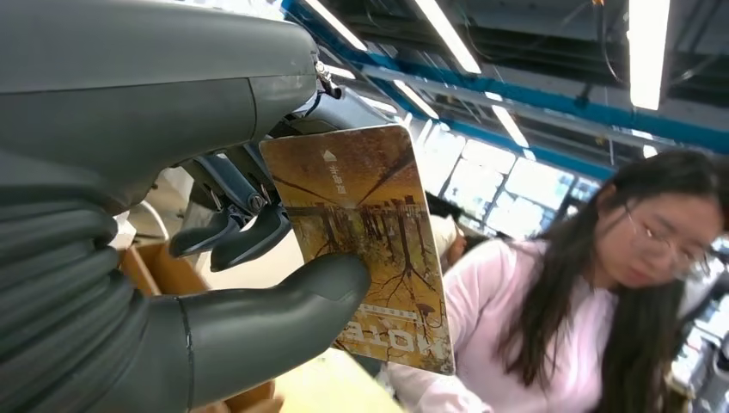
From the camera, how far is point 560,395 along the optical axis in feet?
1.953

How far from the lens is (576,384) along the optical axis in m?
0.597

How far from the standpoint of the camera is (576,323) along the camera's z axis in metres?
0.617

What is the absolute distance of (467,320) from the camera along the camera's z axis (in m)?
0.661

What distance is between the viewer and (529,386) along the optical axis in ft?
1.997

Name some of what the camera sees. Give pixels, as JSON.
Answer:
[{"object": "brown-and-gold room key card", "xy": [366, 241]}]
